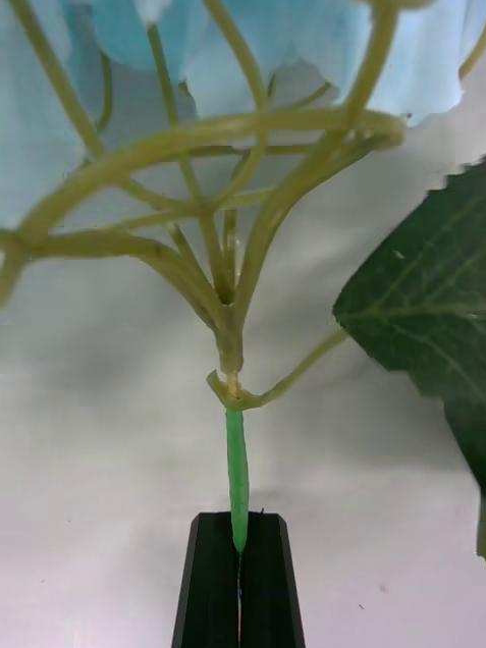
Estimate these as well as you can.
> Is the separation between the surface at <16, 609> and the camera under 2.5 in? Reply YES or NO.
NO.
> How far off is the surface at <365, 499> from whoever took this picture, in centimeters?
12.2
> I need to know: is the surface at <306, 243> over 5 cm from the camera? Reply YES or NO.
YES.
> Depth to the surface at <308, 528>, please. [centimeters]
12.3
